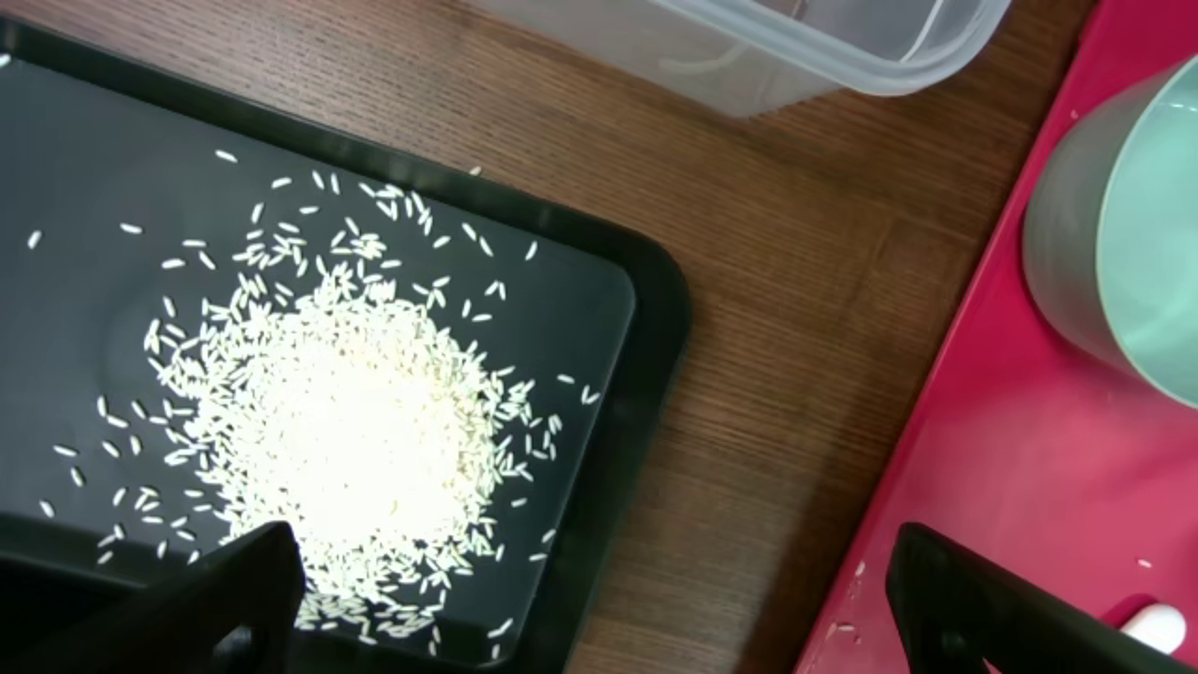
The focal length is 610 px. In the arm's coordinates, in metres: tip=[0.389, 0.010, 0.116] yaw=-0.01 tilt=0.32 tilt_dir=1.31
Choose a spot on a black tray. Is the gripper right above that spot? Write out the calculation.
Black tray: pixel (105, 156)
Going straight down, the gripper lands at: (568, 382)
Offset right in the picture ≈ -0.147 m
Offset up in the picture ≈ 0.077 m
Picture right, in the arm's axes = (cos(yaw), sin(yaw)) = (cos(-0.01), sin(-0.01)) = (1.000, -0.010)
Picture up, in the arm's axes = (-sin(yaw), cos(yaw)) = (0.010, 1.000)
Move = offset right × picture right + offset up × picture up = -0.147 × (1.000, -0.010) + 0.077 × (0.010, 1.000) = (-0.146, 0.078) m
Target = tip + move = (0.389, 0.010) + (-0.146, 0.078) = (0.243, 0.088) m
Length of the move = √((-0.146)² + 0.078²) = 0.166 m
Lined up (within 0.02 m)? 0.166 ≥ 0.02, so no
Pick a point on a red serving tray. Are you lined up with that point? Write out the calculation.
Red serving tray: pixel (1041, 467)
Going straight down, the gripper lands at: (568, 382)
Offset right in the picture ≈ 0.191 m
Offset up in the picture ≈ -0.038 m
Picture right, in the arm's axes = (cos(yaw), sin(yaw)) = (cos(-0.01), sin(-0.01)) = (1.000, -0.010)
Picture up, in the arm's axes = (-sin(yaw), cos(yaw)) = (0.010, 1.000)
Move = offset right × picture right + offset up × picture up = 0.191 × (1.000, -0.010) + (-0.038) × (0.010, 1.000) = (0.191, -0.040) m
Target = tip + move = (0.389, 0.010) + (0.191, -0.040) = (0.580, -0.030) m
Length of the move = √(0.191² + (-0.040)²) = 0.195 m
Lined up (within 0.02 m)? 0.195 ≥ 0.02, so no
